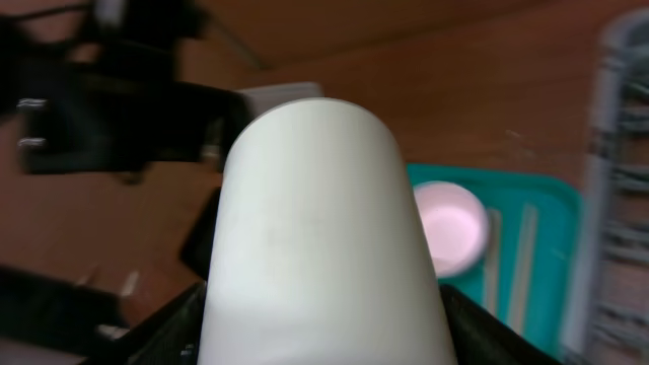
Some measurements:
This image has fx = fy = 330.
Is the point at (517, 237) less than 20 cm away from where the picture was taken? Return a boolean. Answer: False
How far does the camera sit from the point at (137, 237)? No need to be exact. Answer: 92 cm.
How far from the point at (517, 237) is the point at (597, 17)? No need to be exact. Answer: 37 cm.
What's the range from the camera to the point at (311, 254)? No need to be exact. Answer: 8 cm.
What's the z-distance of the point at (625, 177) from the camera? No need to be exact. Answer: 36 cm.
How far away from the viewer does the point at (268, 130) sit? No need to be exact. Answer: 10 cm.
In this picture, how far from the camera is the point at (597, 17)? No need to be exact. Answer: 48 cm.
